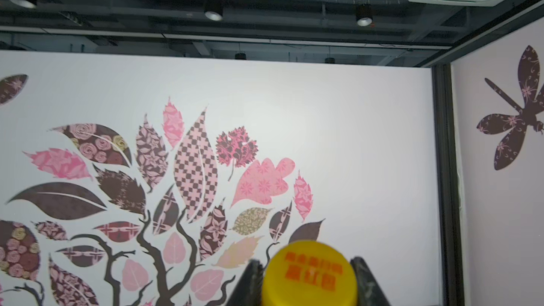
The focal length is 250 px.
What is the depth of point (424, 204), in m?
0.58
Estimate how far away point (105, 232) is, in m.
0.49
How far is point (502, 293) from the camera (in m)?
0.45
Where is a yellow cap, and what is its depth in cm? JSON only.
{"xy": [310, 278], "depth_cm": 7.8}
